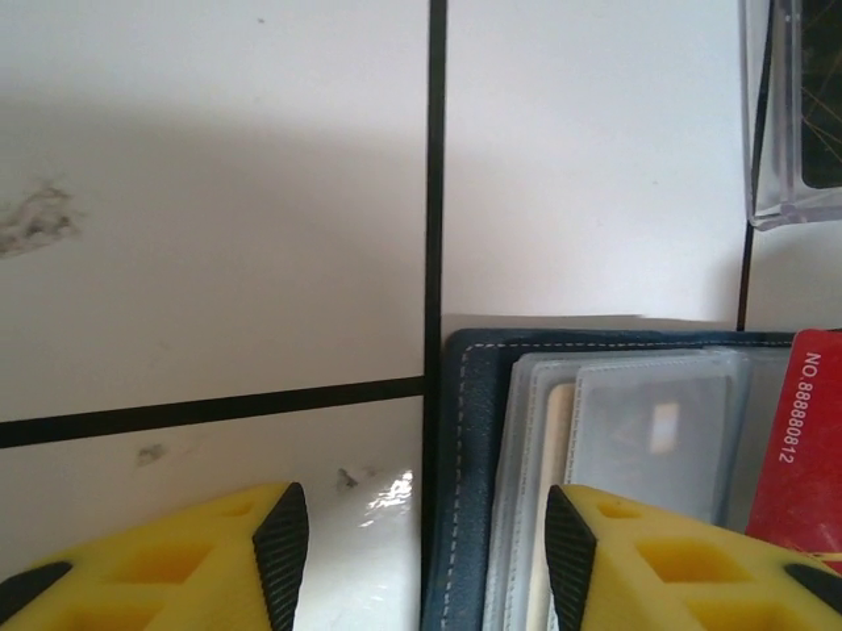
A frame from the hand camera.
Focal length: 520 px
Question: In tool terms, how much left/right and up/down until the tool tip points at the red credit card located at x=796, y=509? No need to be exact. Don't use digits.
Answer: Right: nine centimetres / down: two centimetres

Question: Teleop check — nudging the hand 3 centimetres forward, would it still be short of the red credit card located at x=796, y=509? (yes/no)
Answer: No

